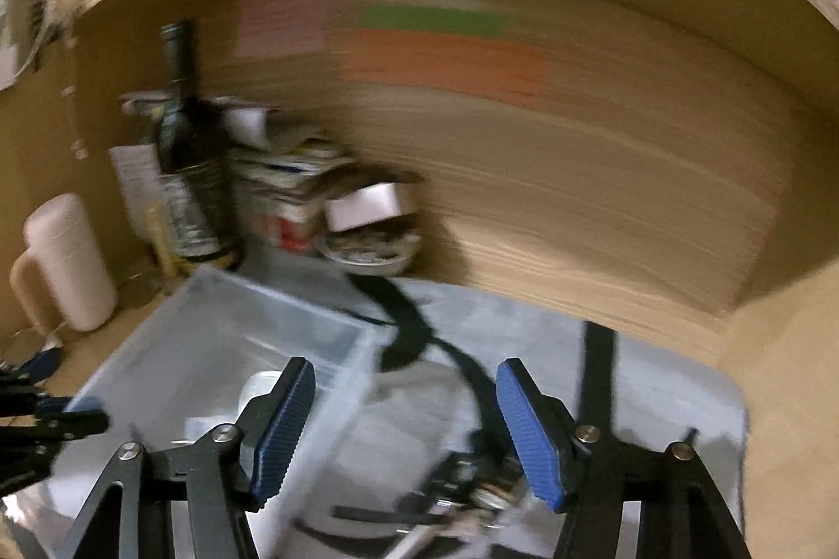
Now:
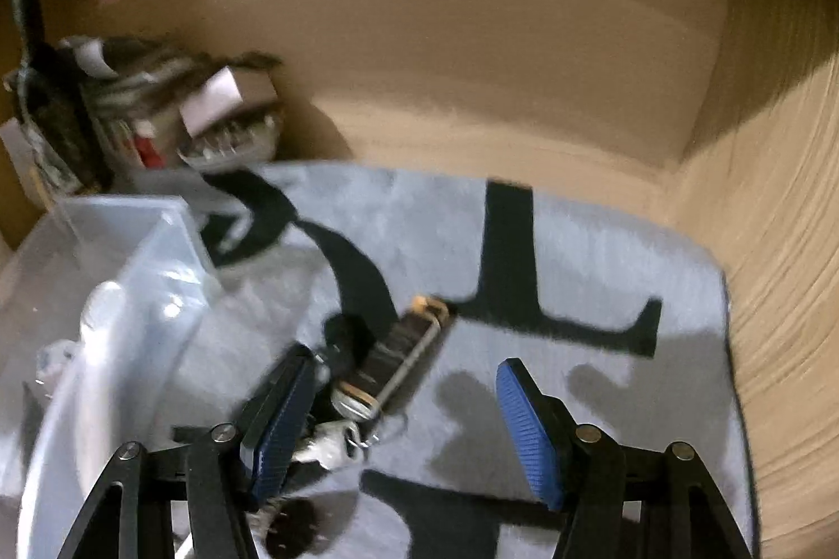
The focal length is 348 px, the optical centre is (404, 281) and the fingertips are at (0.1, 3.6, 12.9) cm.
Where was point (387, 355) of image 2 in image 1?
[514, 464]
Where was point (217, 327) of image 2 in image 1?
[373, 427]
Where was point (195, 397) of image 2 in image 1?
[355, 484]
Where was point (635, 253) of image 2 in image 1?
[685, 390]
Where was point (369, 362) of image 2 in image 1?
[505, 470]
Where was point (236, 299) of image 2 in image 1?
[390, 405]
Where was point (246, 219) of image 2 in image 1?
[389, 326]
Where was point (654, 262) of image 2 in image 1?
[698, 399]
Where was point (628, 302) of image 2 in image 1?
[674, 431]
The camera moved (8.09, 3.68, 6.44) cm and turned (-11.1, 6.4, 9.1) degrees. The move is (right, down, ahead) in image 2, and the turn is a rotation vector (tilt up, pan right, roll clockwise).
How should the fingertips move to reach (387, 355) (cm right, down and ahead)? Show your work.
In image 1: (514, 464)
Lens distortion: too large to triangulate
Depth ≈ 17.8 cm
Right of the camera = (x − centre x) × depth ÷ focal length = (387 − 404) × 17.8 ÷ 348 = -0.9 cm
Down from the camera = (y − centre y) × depth ÷ focal length = (355 − 281) × 17.8 ÷ 348 = 3.8 cm
Offset = (right, down, depth) − fingertips = (-0.9, 3.8, 17.8) − (0.1, 3.6, 12.9) = (-1.0, 0.2, 4.9) cm
If I closed now, would that point be between the fingertips? no
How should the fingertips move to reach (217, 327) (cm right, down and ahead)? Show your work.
In image 1: (373, 427)
Lens distortion: too large to triangulate
Depth ≈ 19.6 cm
Right of the camera ≈ -11.8 cm
Down from the camera ≈ 2.9 cm
Offset = (right, down, depth) − fingertips = (-11.8, 2.9, 19.6) − (0.1, 3.6, 12.9) = (-11.9, -0.7, 6.7) cm
If I closed now, would that point be between the fingertips? no
